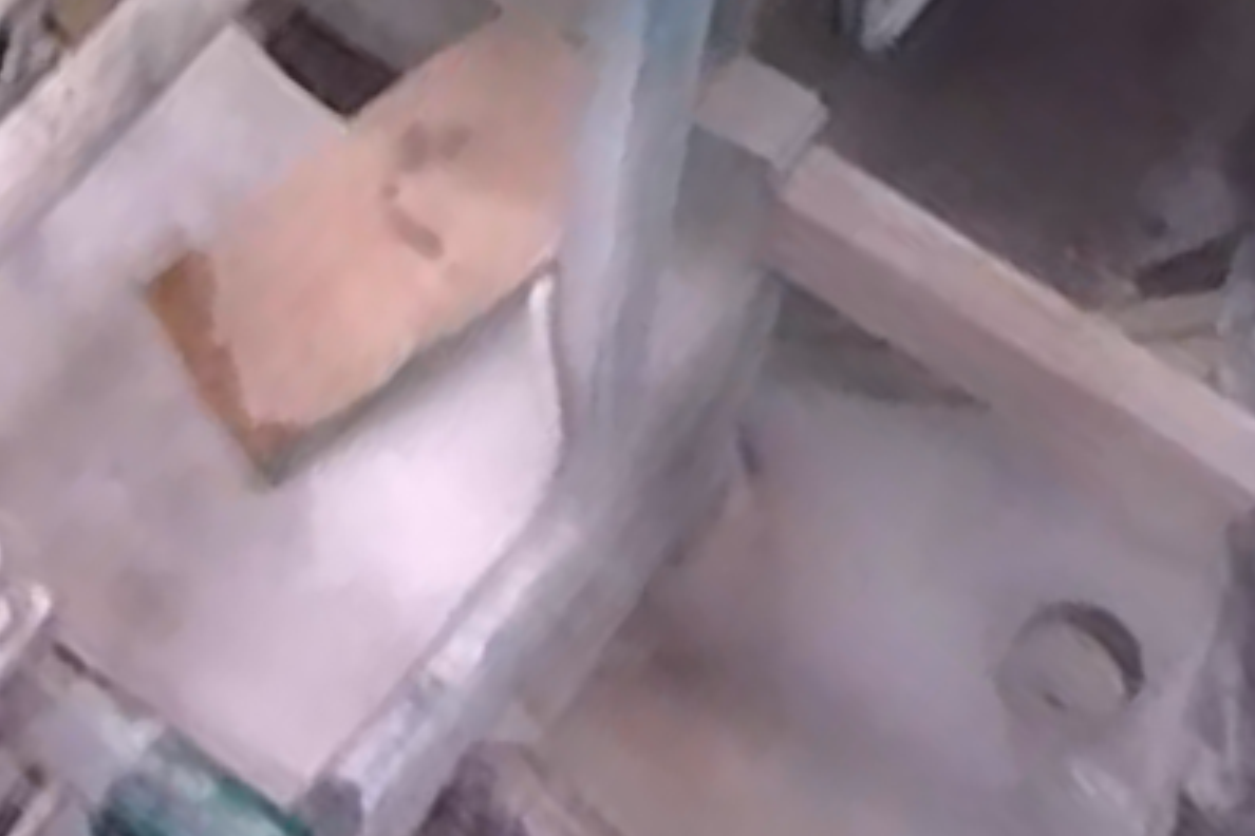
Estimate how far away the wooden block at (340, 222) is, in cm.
107.0
